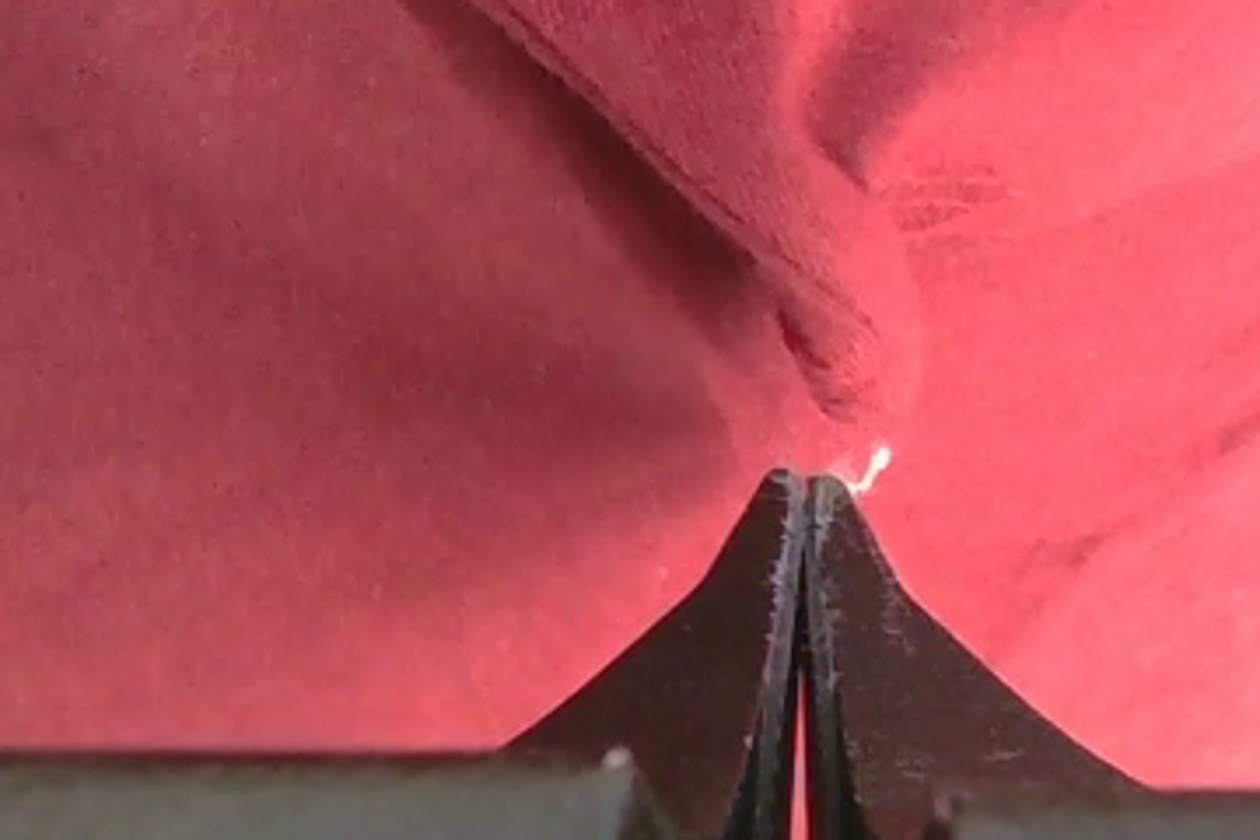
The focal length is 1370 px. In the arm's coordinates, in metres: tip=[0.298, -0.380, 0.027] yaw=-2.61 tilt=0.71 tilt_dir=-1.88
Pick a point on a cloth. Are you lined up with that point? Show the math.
Cloth: pixel (404, 33)
Where the gripper would land if lowered vertically: (740, 461)
Error right in the picture ≈ -0.034 m
Error up in the picture ≈ 0.054 m
Picture right, in the arm's axes = (cos(yaw), sin(yaw)) = (cos(-2.61), sin(-2.61)) = (-0.862, -0.507)
Picture up, in the arm's axes = (-sin(yaw), cos(yaw)) = (0.507, -0.862)
Move = error right × picture right + error up × picture up = -0.034 × (-0.862, -0.507) + 0.054 × (0.507, -0.862) = (0.057, -0.029) m
Goal = tip + move = (0.298, -0.380) + (0.057, -0.029) = (0.355, -0.409) m
Length of the move = √(0.057² + (-0.029)²) = 0.064 m
Lined up (within 0.02 m)? 0.064 ≥ 0.02, so no
